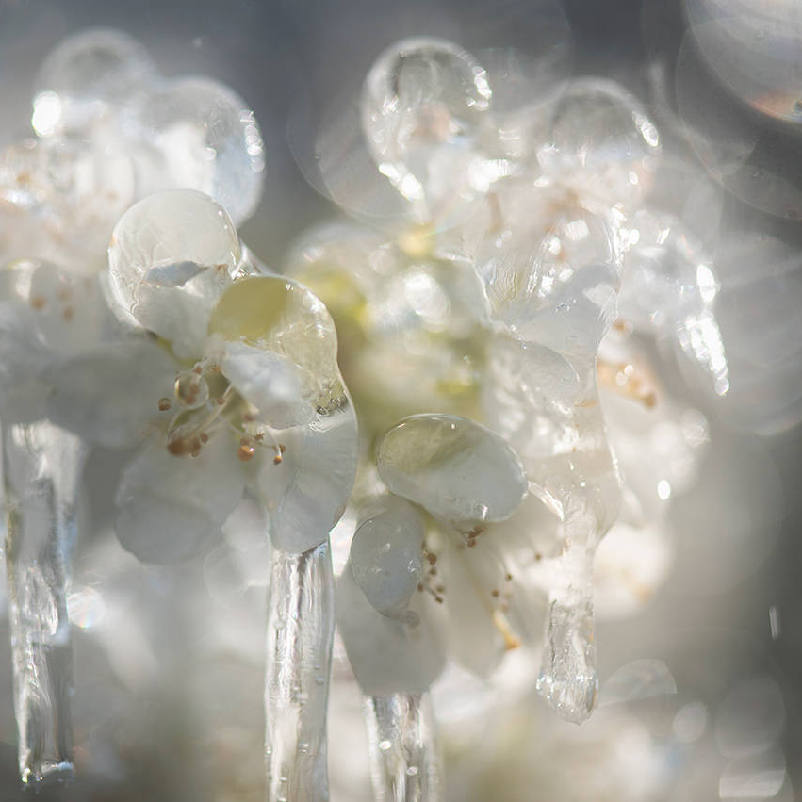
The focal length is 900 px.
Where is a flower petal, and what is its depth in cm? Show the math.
Pixel: (311, 479)
Edges: (284, 550), (347, 401)
Size in the image = √((347 - 284)² + (550 - 401)²) = 162 px
Actual size ≈ 1.1 cm
Distance = focal length × actual size / size in the image = 900 × 1.1 / 162 = 6.1 cm
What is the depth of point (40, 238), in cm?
7.8
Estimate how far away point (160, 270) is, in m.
0.063
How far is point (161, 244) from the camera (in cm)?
6.4
